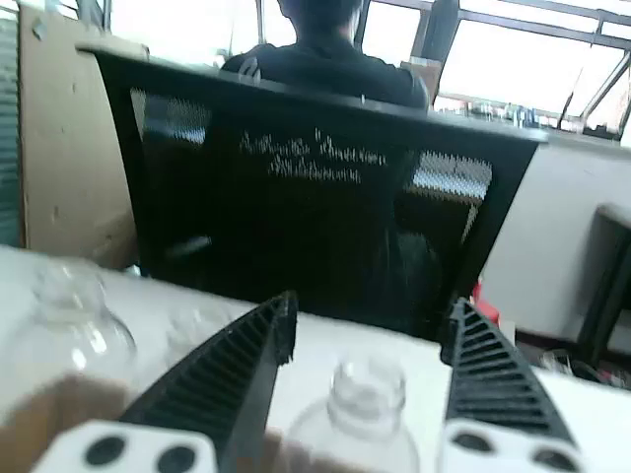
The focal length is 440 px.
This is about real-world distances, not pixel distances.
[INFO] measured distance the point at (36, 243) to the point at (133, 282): 30.4 in
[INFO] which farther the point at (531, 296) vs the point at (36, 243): The point at (531, 296)
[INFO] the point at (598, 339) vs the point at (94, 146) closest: The point at (94, 146)
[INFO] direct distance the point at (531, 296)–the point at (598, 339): 11.9 in
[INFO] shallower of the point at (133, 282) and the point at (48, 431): The point at (48, 431)
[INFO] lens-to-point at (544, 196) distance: 74.0 in
